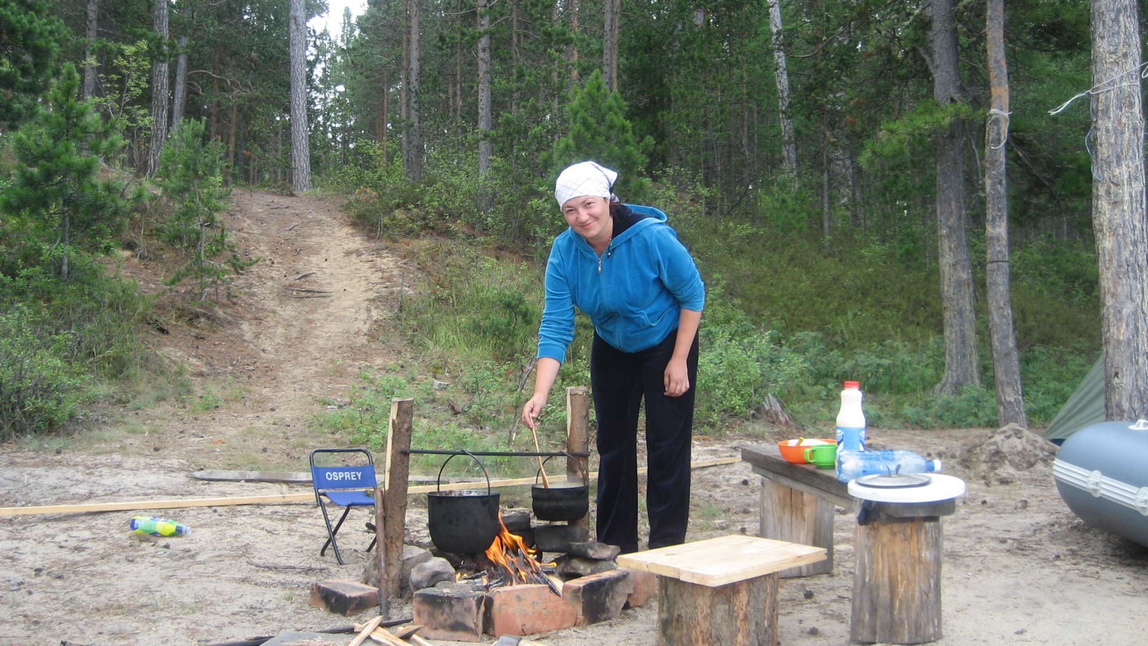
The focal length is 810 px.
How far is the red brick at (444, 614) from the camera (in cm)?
313.5
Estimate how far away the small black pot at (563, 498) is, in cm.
367.8
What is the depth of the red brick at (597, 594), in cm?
335.9
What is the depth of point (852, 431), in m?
3.156
